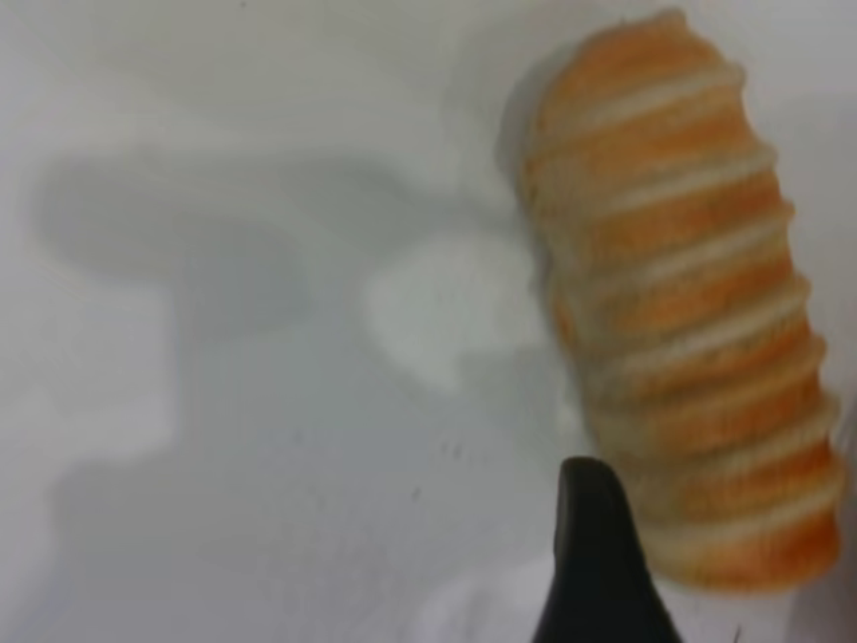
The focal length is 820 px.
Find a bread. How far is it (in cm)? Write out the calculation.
Pixel: (659, 210)
Edges: (615, 29), (752, 590)
Apparent size = sqrt((752 - 615)**2 + (590 - 29)**2) = 577 px
Physical size ~ 14.2 cm
Depth = focal length * physical size / apparent size = 820 * 14.2 / 577 = 20.2 cm
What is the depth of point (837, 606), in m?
0.256
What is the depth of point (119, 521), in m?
0.199
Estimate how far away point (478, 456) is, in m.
0.224
